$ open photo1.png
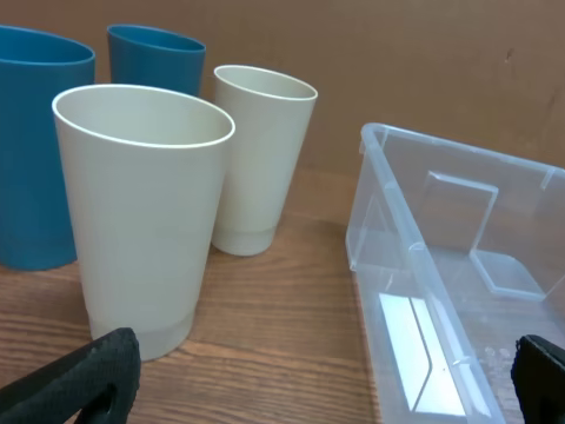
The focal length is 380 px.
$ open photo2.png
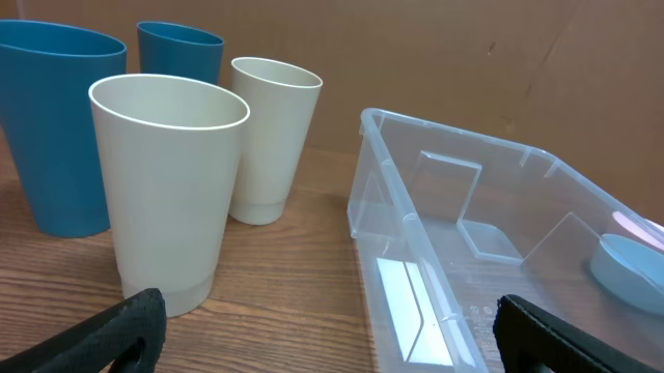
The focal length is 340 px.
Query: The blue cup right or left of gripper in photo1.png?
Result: Left
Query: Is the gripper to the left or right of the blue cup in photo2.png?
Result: Right
